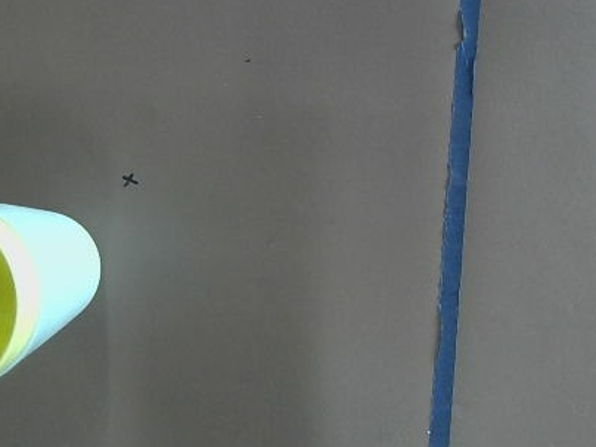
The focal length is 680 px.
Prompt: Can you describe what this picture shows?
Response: A plain grey surface with a strip of blue tape on the right, a small black cross mark, and a pale, rounded cup-like object with a yellow-green inside at the left edge.

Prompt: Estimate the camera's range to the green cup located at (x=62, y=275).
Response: 0.300 meters

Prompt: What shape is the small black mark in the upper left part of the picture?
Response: A cross, or X

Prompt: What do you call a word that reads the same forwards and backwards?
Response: A palindrome

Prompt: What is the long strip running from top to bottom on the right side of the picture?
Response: It is a strip of blue tape.

